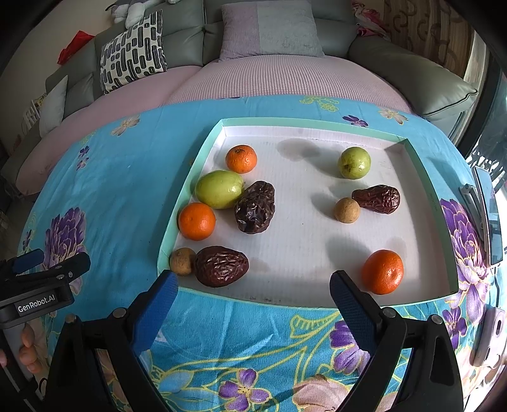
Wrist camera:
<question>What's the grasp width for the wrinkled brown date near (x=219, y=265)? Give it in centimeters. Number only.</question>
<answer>4.4</answer>
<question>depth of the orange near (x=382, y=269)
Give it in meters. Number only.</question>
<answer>0.127</answer>
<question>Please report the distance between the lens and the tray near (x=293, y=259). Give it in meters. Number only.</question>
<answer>0.172</answer>
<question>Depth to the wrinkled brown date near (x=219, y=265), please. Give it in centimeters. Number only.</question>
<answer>14.6</answer>
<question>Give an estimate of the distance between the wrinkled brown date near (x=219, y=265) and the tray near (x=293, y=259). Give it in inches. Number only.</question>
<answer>2.7</answer>
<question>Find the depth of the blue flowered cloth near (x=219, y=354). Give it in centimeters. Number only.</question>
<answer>13.2</answer>
